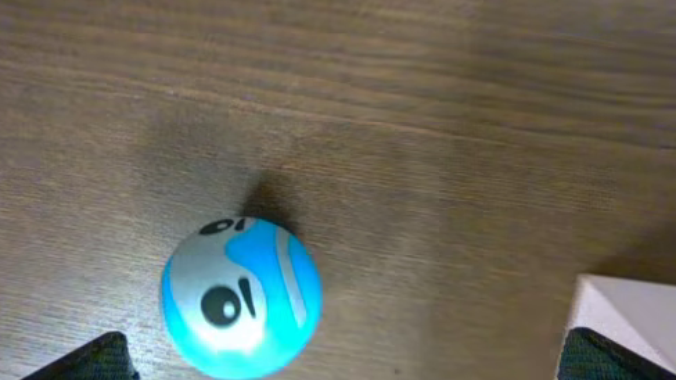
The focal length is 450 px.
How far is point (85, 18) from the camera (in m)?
0.191
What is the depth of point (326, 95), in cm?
18.5
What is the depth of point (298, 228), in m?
0.199
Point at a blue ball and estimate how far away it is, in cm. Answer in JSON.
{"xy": [241, 279], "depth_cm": 14.8}
